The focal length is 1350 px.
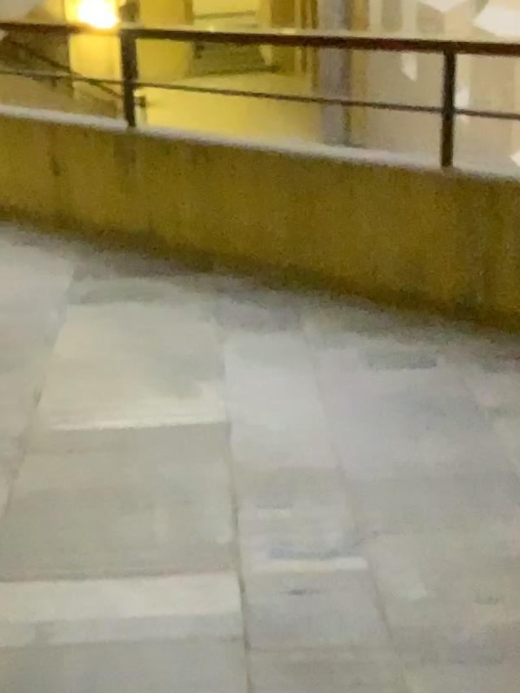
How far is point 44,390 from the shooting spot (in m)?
4.20

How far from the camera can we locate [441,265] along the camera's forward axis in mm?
4977

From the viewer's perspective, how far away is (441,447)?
3.69 m

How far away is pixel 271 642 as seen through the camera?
108 inches

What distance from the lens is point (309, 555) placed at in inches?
122

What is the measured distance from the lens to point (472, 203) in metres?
4.89

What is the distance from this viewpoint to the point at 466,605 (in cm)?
288

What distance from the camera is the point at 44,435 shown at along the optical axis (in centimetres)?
385

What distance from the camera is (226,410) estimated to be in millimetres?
4006
